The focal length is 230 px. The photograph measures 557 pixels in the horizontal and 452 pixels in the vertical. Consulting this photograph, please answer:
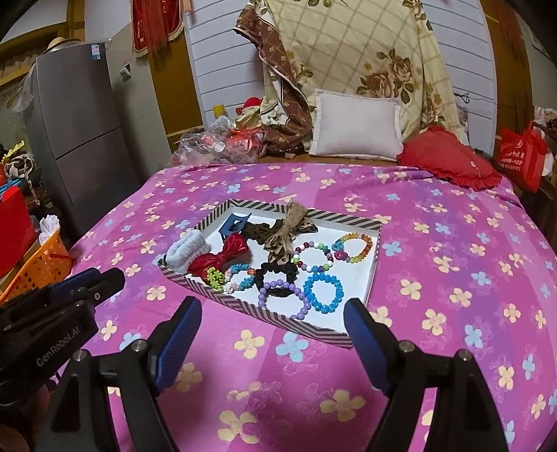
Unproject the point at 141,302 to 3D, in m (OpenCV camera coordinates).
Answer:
(-0.239, 0.129, 0.319)

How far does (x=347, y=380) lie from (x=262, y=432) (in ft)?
0.355

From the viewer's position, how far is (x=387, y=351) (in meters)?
0.070

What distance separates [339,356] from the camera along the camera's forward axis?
0.721ft

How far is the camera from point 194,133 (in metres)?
0.945

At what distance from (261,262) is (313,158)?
26.80 inches

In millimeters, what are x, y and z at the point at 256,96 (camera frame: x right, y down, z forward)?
(-114, -727, 1094)

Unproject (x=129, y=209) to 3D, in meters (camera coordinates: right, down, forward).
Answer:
(-0.523, -0.067, 0.660)

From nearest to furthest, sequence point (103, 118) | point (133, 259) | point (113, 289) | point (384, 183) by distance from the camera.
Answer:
point (113, 289) → point (133, 259) → point (384, 183) → point (103, 118)

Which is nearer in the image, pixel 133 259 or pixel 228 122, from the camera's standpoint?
pixel 133 259

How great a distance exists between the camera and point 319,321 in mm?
263

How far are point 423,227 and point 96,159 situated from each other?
1.577 meters

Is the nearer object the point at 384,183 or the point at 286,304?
the point at 286,304

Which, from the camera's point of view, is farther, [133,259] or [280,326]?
[133,259]

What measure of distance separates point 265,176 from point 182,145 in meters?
0.459

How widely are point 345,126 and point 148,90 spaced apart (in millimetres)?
1396

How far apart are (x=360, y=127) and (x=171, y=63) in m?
1.205

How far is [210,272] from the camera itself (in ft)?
1.040

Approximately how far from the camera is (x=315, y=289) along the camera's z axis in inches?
12.09

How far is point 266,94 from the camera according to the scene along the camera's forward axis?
100.2cm

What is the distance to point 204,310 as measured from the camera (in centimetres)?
29.8

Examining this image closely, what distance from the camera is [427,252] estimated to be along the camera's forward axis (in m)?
0.334

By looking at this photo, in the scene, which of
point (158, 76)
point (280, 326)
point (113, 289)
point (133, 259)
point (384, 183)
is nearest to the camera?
point (113, 289)
